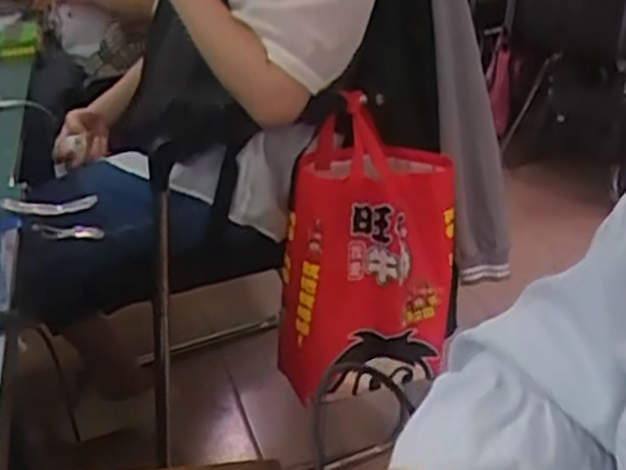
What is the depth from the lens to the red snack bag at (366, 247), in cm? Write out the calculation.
Edges: (344, 91), (325, 375)
True size across the line of sight ≈ 42.3 cm
Size in pixels = √((344 − 325)² + (375 − 91)²) = 285 px
Focal length ≈ 790 px
Depth = focal length × true size ÷ size in pixels = 790 × 42.3 ÷ 285 = 117.3 cm
